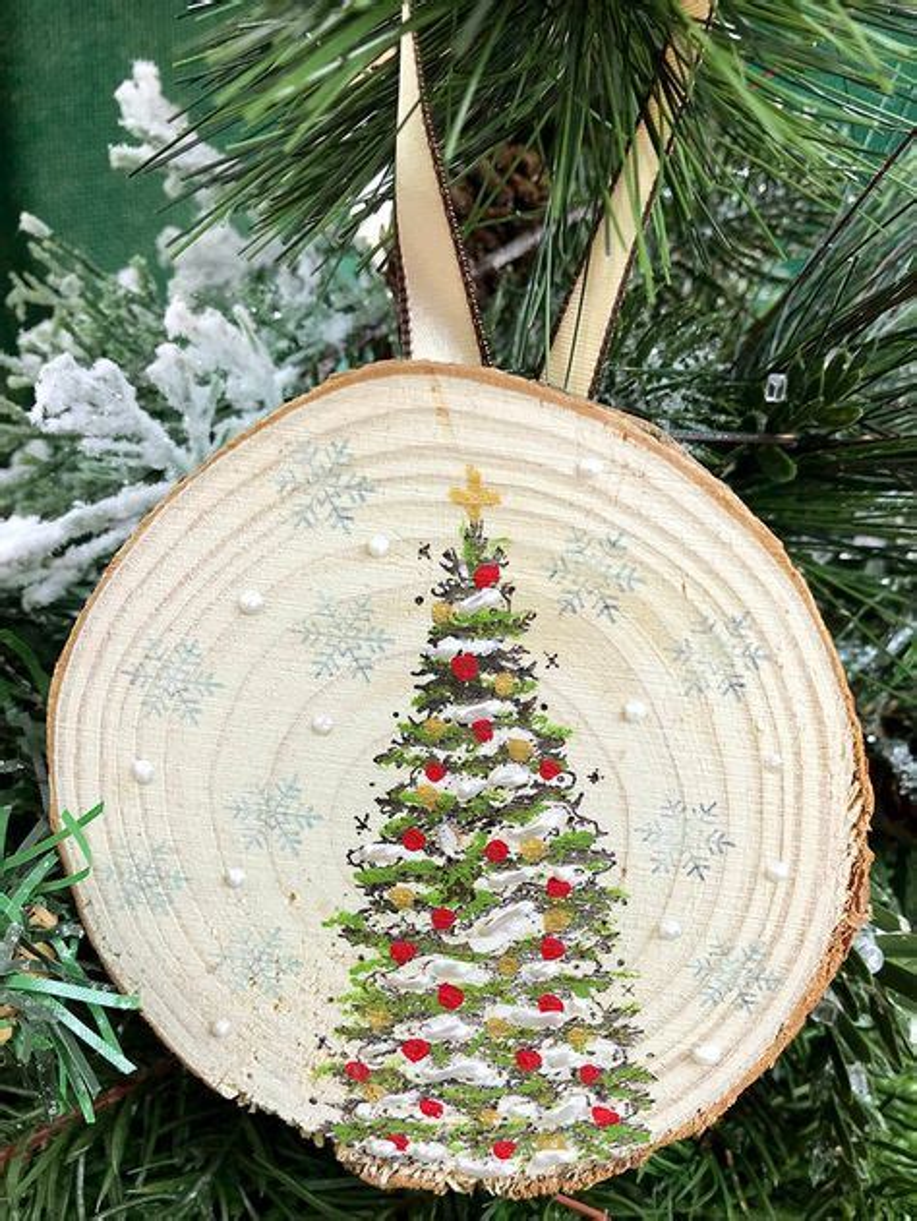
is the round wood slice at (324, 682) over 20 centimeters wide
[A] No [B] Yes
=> A
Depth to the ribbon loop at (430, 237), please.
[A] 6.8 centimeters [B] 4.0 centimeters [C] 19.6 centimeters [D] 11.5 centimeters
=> C
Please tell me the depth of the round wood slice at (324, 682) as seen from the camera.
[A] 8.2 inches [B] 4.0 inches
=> A
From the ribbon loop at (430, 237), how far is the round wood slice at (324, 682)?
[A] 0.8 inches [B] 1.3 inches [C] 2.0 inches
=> C
